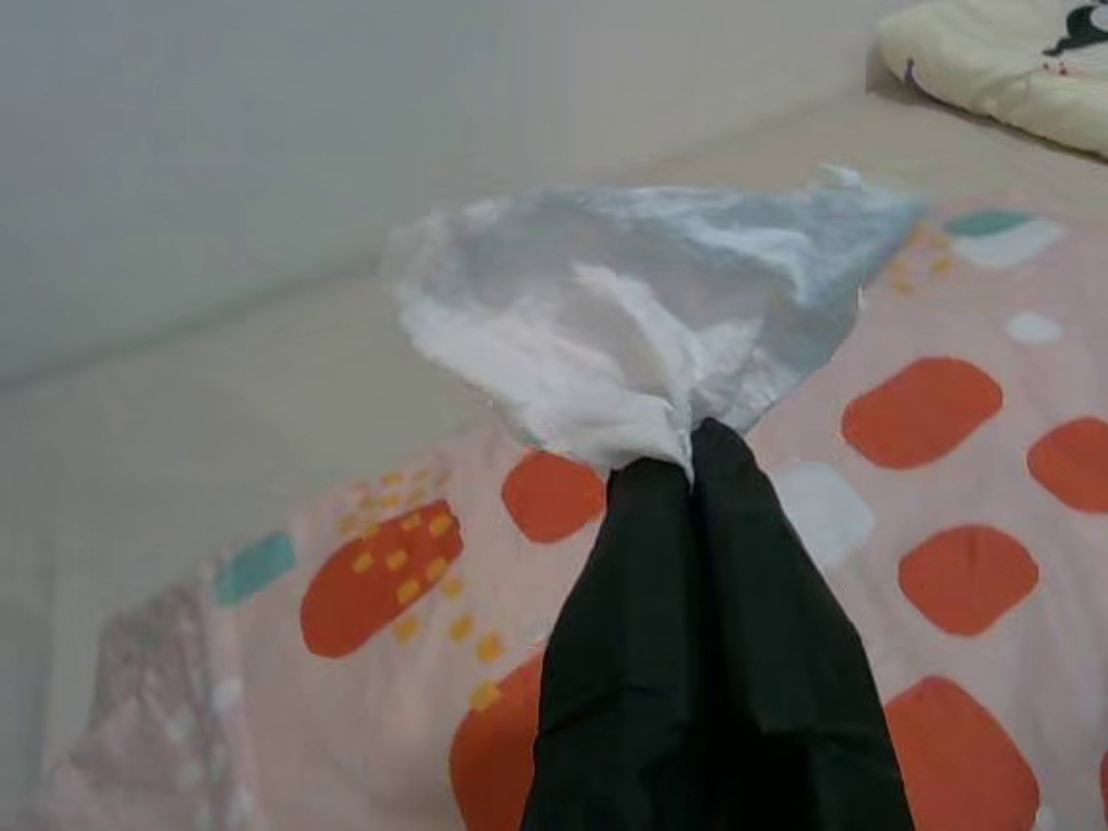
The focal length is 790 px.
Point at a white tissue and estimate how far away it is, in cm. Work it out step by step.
Location: (618, 316)
Edges: (417, 344), (854, 317)
Size in pixels = sqrt((854 - 417)^2 + (344 - 317)^2) = 438 px
Actual size: about 6.5 cm
Distance = focal length * actual size / size in pixels = 790 * 6.5 / 438 = 11.7 cm
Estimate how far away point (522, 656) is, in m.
0.272
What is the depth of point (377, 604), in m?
0.303
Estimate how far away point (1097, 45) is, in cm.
90.4
